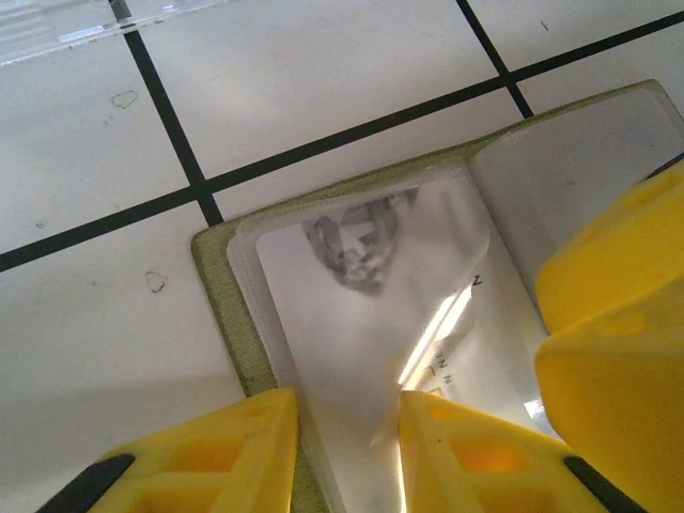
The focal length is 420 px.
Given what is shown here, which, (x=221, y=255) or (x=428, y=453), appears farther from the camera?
(x=221, y=255)

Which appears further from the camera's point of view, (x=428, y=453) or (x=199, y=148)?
(x=199, y=148)

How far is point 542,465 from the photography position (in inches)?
2.45

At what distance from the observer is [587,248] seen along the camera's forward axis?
3.22 inches

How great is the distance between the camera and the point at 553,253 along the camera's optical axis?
0.371ft

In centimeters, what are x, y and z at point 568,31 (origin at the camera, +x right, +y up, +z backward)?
(7.7, 7.7, -14.2)

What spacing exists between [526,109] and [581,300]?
2.87 inches

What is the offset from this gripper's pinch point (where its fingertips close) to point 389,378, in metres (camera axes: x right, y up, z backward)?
(0.010, 0.007, -0.003)

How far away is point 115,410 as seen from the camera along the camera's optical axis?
3.59 inches

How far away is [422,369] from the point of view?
9.9 cm

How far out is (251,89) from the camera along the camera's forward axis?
0.376ft

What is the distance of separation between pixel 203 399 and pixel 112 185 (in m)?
0.056

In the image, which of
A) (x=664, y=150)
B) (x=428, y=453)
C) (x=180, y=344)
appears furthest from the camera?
(x=664, y=150)

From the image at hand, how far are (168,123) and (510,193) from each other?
3.64 inches

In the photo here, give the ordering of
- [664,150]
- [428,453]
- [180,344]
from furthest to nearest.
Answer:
[664,150] > [180,344] > [428,453]

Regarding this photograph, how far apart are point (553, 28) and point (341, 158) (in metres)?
0.091

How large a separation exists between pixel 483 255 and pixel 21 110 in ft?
0.392

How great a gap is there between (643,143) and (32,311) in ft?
0.573

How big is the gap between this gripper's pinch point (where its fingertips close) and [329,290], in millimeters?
28

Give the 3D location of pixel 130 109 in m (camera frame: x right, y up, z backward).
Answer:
(-0.053, 0.038, -0.107)

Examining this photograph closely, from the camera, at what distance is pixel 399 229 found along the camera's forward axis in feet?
0.344

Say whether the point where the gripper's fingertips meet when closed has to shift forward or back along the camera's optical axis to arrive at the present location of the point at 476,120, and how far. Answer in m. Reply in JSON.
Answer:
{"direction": "forward", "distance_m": 0.033}

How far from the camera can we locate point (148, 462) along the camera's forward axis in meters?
0.063

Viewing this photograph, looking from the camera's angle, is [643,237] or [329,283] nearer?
[643,237]

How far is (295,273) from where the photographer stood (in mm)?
98

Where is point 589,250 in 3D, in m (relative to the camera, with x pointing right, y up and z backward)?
(0.049, 0.002, -0.082)

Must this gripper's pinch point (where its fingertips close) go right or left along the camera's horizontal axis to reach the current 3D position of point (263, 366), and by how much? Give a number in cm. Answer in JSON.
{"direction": "left", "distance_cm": 1.9}
